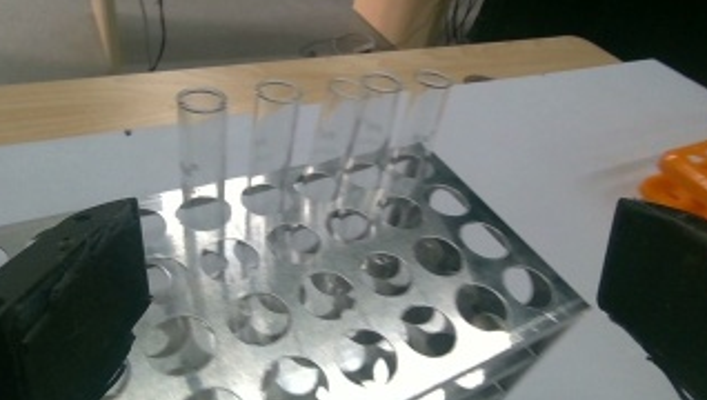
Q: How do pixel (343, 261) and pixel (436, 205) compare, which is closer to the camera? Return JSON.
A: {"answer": "pixel (343, 261)"}
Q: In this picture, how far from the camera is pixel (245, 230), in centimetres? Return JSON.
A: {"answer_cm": 17}
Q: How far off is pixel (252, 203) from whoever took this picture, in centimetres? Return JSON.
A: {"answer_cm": 18}
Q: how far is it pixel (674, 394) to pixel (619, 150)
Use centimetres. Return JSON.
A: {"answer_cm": 23}
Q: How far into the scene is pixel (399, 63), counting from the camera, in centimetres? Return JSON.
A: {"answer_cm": 50}
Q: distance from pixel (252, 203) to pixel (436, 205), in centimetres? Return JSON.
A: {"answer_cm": 7}
